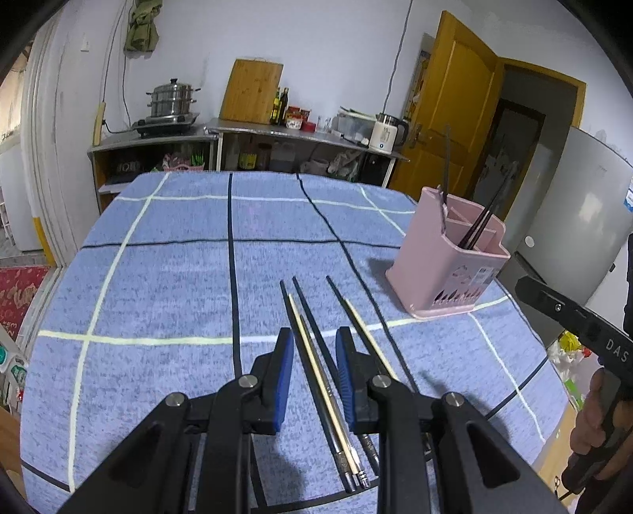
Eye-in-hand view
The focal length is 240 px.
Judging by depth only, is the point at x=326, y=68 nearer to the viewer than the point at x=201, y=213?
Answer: No.
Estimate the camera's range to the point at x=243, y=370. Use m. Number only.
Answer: 0.194
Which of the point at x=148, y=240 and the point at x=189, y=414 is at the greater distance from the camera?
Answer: point at x=148, y=240
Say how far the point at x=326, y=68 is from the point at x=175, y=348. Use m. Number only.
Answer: 1.761
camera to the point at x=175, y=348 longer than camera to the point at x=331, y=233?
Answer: No.
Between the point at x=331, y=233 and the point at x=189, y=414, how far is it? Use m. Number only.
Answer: 0.360
